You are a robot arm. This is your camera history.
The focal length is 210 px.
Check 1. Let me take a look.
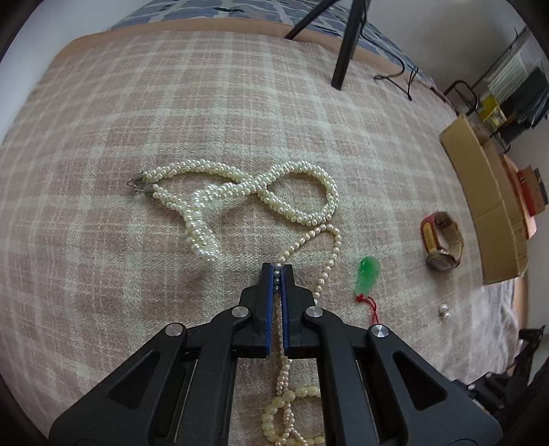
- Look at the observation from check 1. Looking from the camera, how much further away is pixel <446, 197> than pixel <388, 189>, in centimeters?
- Something like 2.8 centimeters.
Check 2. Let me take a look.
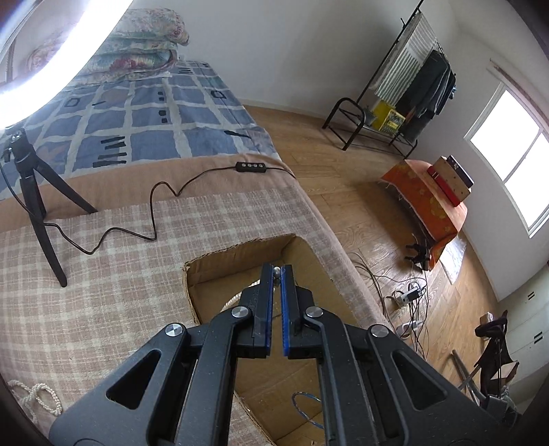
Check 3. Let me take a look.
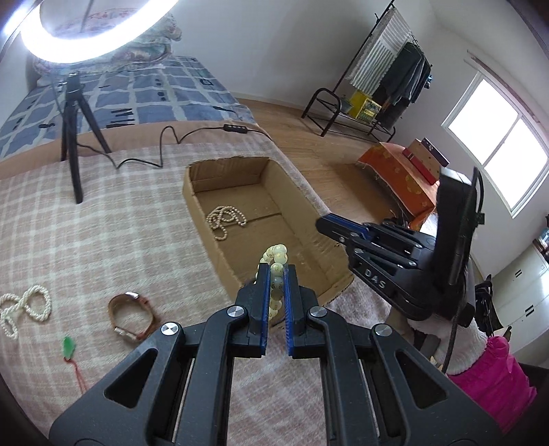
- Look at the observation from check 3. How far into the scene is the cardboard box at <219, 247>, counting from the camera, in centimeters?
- Its depth is about 22.7 centimeters.
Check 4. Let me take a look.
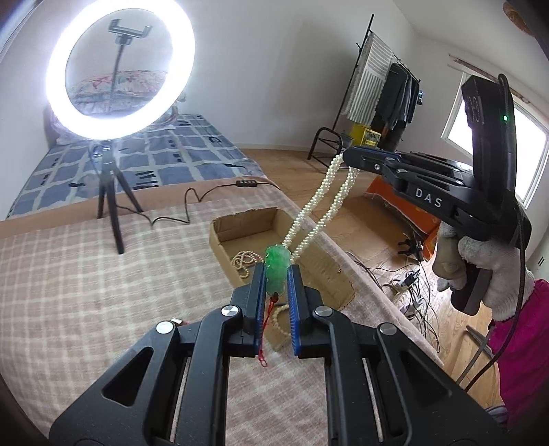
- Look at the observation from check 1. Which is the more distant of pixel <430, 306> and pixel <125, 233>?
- Pixel <430, 306> is further.
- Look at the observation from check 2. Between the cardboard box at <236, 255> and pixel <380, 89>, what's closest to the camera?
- The cardboard box at <236, 255> is in front.
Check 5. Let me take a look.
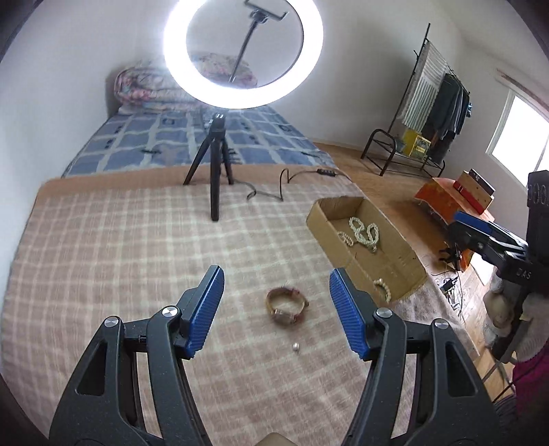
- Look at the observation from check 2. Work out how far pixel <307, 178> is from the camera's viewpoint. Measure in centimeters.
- Approximately 113.1 centimeters.
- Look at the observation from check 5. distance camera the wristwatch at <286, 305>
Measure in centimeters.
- About 30.7 centimeters.
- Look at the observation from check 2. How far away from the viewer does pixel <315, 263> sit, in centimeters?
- It's 28.2 centimeters away.
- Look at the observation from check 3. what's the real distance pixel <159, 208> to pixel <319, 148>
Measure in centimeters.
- 143.2 centimeters
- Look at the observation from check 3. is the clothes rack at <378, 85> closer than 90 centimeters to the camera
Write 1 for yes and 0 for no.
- 0
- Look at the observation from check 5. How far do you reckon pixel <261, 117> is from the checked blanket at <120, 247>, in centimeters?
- Somewhere around 103.5 centimeters.
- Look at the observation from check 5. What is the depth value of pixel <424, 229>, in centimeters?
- 128.4 centimeters or so.
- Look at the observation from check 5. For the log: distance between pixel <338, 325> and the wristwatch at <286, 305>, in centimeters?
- approx 9.2 centimeters
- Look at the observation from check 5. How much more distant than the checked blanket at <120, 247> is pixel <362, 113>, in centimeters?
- Looks like 155.9 centimeters.
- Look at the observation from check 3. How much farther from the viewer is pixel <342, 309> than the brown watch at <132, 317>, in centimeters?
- That's about 13.1 centimeters.
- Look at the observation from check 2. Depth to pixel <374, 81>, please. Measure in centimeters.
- Looks like 131.2 centimeters.
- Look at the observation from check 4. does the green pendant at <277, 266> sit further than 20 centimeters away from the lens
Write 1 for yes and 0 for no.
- 0
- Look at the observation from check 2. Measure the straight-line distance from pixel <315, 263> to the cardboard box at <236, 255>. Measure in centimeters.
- approx 10.8 centimeters
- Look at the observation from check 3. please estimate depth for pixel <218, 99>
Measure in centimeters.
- 68.9 centimeters or so.
